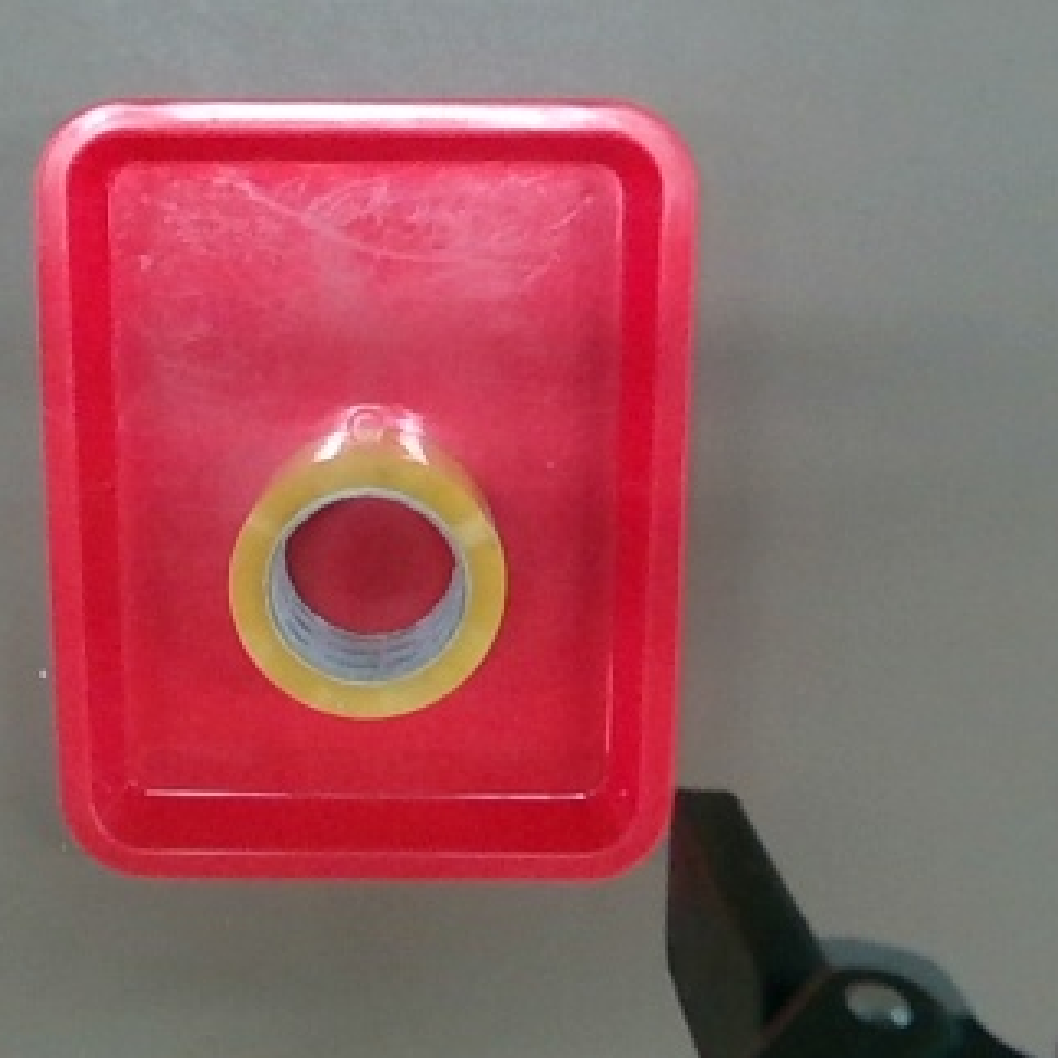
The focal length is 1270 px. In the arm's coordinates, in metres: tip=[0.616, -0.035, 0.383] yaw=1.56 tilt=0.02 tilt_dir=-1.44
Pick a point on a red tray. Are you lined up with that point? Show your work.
Red tray: pixel (266, 273)
Going straight down, the gripper lands at: (379, 390)
Gap right in the picture ≈ -0.047 m
Gap up in the picture ≈ 0.052 m
Picture right, in the arm's axes = (cos(yaw), sin(yaw)) = (cos(1.56), sin(1.56)) = (0.011, 1.000)
Picture up, in the arm's axes = (-sin(yaw), cos(yaw)) = (-1.000, 0.011)
Move = gap right × picture right + gap up × picture up = -0.047 × (0.011, 1.000) + 0.052 × (-1.000, 0.011) = (-0.053, -0.046) m
New position = tip + move = (0.616, -0.035) + (-0.053, -0.046) = (0.563, -0.081) m
Distance to move = √((-0.053)² + (-0.046)²) = 0.070 m
Lined up (within 0.02 m)? 0.070 ≥ 0.02, so no
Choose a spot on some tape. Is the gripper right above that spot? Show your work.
Tape: pixel (345, 673)
Going straight down, the gripper lands at: (379, 390)
Gap right in the picture ≈ -0.015 m
Gap up in the picture ≈ -0.111 m
Picture right, in the arm's axes = (cos(yaw), sin(yaw)) = (cos(1.56), sin(1.56)) = (0.011, 1.000)
Picture up, in the arm's axes = (-sin(yaw), cos(yaw)) = (-1.000, 0.011)
Move = gap right × picture right + gap up × picture up = -0.015 × (0.011, 1.000) + (-0.111) × (-1.000, 0.011) = (0.111, -0.016) m
New position = tip + move = (0.616, -0.035) + (0.111, -0.016) = (0.727, -0.051) m
Distance to move = √(0.111² + (-0.016)²) = 0.112 m
Lined up (within 0.02 m)? 0.112 ≥ 0.02, so no
